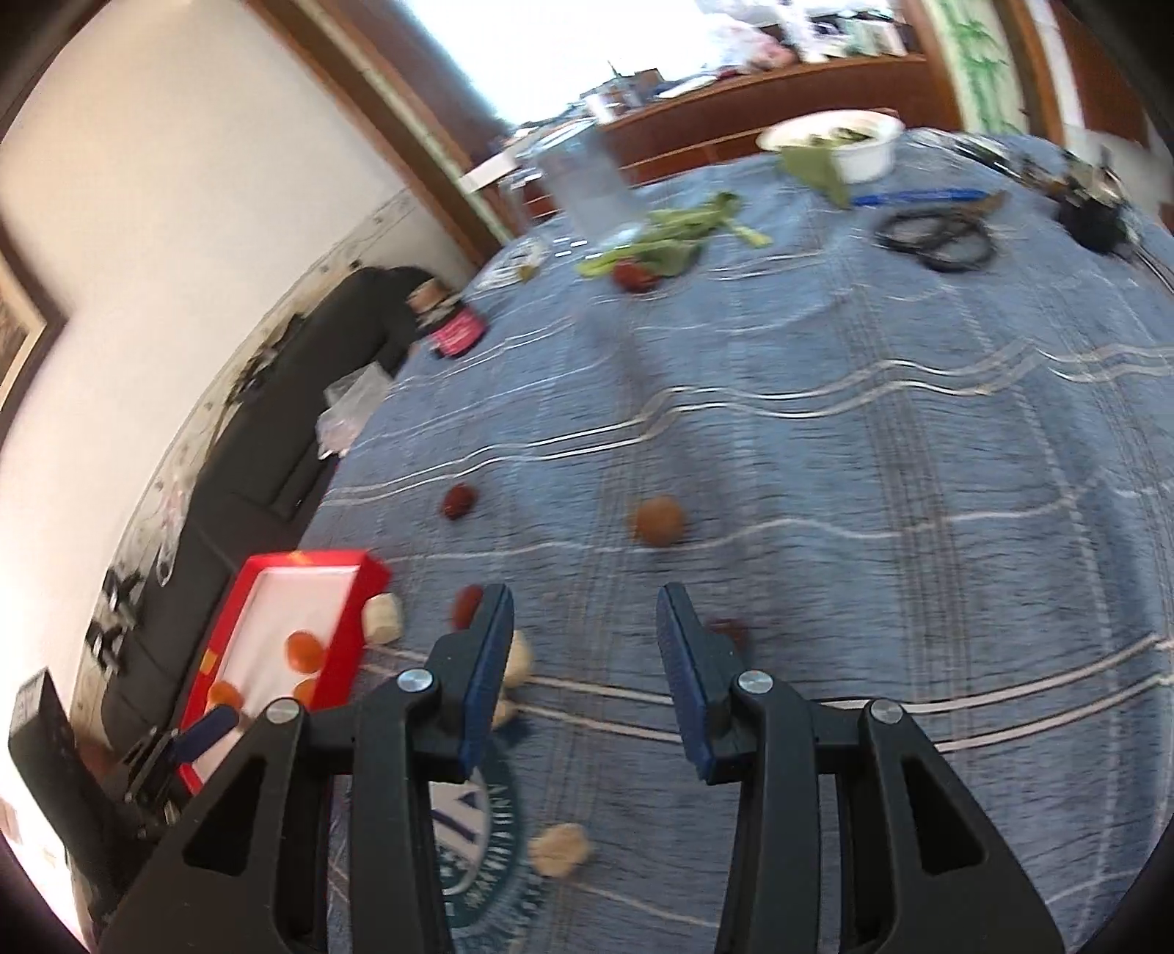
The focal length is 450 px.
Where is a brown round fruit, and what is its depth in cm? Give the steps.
Location: (658, 525)
Opposite edges: (632, 521), (684, 521)
Size in the image = 684 - 632 = 52 px
Real size ≈ 2.4 cm
Distance from the camera = focal length × real size / size in the image = 450 × 2.4 / 52 = 20.8 cm
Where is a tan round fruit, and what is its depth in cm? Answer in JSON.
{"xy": [560, 849], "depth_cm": 13.1}
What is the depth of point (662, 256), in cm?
34.9
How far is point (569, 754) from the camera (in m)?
0.17
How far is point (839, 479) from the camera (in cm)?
17.5
